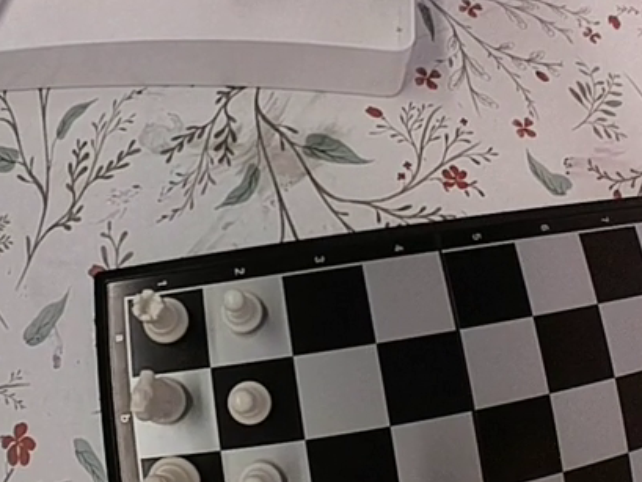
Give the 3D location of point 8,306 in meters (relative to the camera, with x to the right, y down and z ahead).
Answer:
(-0.146, 0.028, 0.219)

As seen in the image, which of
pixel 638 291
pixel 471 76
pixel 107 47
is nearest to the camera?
pixel 638 291

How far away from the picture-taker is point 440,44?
269 mm

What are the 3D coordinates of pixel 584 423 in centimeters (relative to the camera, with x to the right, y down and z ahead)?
(10.5, 7.0, 18.5)

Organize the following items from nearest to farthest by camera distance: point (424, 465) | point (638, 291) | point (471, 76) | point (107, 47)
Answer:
point (424, 465)
point (638, 291)
point (107, 47)
point (471, 76)

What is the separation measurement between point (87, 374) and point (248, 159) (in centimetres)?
12.0

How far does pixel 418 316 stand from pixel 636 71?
208mm

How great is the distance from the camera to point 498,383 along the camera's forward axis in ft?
0.628

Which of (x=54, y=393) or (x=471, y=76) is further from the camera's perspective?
(x=471, y=76)

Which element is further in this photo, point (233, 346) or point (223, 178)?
point (223, 178)

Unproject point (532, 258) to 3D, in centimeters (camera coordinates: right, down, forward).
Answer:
(8.7, 0.6, 21.0)

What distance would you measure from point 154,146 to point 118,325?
0.092 m

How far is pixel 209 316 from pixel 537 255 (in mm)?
135

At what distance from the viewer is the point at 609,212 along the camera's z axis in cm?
21.7

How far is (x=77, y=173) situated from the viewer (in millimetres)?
243

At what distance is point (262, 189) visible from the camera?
239 mm

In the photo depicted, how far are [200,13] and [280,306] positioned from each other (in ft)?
0.582

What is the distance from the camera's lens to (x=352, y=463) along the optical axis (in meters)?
0.181

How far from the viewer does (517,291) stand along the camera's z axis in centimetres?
20.5

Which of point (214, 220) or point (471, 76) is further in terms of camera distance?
point (471, 76)

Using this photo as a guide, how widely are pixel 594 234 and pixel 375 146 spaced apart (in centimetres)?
10.7

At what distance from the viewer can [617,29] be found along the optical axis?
27.9 cm

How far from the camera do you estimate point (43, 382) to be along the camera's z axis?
8.16 inches
